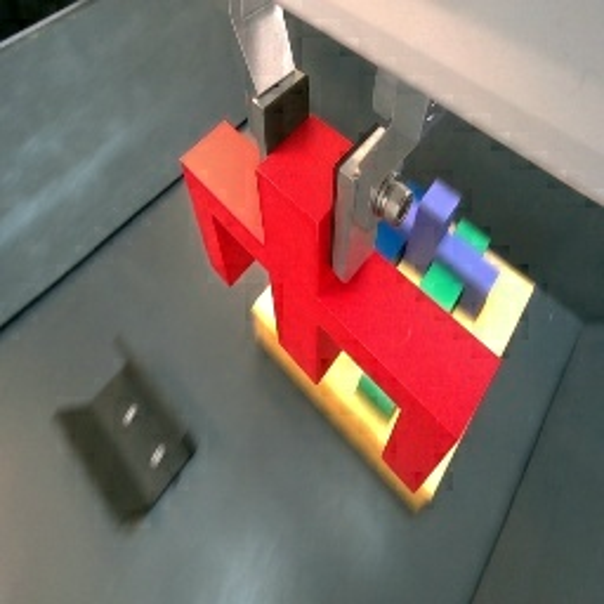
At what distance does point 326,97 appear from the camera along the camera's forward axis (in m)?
0.64

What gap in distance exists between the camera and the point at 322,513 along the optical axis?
373 mm

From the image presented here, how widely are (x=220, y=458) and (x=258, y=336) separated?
0.383 ft

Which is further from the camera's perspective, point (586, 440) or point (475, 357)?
point (586, 440)

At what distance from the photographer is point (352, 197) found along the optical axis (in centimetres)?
11.8

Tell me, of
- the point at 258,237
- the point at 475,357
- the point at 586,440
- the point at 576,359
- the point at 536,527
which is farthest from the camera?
the point at 576,359

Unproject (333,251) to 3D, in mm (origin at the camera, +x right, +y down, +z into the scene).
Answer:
(15, -15, 144)

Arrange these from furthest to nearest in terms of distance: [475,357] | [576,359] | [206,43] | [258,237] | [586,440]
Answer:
[206,43] > [576,359] > [586,440] > [258,237] > [475,357]

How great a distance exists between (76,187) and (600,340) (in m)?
0.67

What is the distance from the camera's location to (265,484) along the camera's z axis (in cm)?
38.4

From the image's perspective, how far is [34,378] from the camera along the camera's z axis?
43.0 centimetres

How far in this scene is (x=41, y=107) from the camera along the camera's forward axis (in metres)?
0.47

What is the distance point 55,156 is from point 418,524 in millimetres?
548

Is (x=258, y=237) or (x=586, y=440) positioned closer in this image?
(x=258, y=237)

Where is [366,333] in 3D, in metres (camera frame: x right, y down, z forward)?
(0.029, 0.010, 0.150)

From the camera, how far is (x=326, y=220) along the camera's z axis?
0.13 m

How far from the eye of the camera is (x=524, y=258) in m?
0.48

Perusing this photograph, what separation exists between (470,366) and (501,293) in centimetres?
32.2

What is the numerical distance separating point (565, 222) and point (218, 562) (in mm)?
471

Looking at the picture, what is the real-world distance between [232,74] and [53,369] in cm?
42.8

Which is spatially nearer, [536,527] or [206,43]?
[536,527]

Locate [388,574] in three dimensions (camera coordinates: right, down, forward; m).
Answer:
(0.089, 0.196, 0.350)

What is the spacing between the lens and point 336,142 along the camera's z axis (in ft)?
0.48
